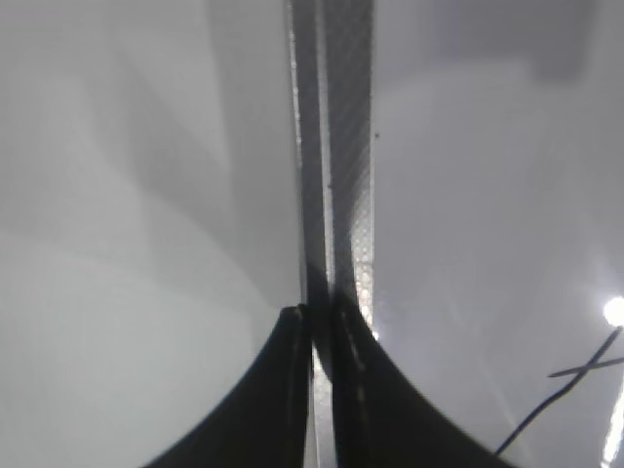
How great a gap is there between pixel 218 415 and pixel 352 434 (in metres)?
0.02

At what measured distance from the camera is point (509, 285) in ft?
0.40

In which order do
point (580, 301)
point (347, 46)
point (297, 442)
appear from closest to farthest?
point (297, 442) → point (347, 46) → point (580, 301)

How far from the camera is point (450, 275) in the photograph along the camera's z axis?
121 millimetres

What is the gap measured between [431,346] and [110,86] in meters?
0.10

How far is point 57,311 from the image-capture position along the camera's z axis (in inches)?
4.90

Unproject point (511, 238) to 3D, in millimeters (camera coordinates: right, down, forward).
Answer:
(49, 5, 117)

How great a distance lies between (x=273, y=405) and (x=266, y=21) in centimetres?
7.3

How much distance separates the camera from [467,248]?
0.387 feet

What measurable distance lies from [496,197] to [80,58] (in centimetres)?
9.6

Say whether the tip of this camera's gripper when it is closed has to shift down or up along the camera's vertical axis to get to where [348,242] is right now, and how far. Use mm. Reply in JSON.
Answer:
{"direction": "up", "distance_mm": 30}

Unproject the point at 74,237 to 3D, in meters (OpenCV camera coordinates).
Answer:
(-0.057, 0.005, 0.116)

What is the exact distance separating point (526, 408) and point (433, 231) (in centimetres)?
6.4

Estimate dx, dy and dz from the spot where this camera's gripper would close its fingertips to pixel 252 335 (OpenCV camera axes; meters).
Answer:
(-0.019, -0.003, 0.012)

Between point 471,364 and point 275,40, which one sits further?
point 471,364

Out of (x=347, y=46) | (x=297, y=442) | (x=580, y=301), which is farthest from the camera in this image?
(x=580, y=301)

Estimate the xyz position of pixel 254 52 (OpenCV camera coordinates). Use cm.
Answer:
(-1.2, -3.5, 10.1)

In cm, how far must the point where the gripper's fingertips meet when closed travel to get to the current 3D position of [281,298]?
1.9

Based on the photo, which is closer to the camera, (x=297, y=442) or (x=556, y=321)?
(x=297, y=442)

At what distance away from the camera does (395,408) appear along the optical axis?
7.6 centimetres

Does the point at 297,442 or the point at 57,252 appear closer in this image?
the point at 297,442

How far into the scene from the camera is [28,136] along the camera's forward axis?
10.6 cm

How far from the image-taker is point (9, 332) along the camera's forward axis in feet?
0.41

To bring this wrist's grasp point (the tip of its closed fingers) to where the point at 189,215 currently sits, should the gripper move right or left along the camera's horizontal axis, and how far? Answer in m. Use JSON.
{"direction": "left", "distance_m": 0.032}

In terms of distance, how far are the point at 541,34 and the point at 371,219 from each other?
5.2 centimetres

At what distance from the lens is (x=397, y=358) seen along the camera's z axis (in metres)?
0.13

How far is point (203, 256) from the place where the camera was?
12.1cm
